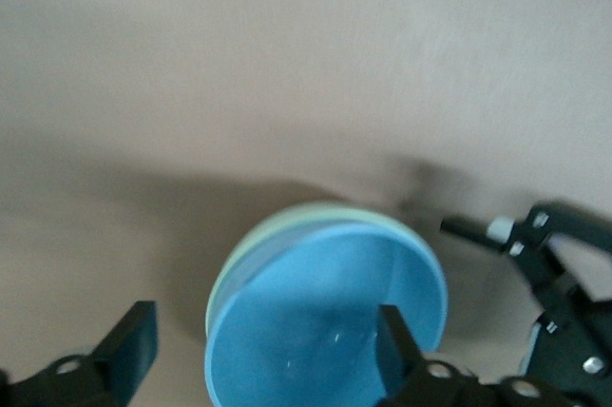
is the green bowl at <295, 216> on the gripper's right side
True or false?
True
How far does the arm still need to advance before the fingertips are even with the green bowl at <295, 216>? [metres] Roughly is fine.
0.05 m
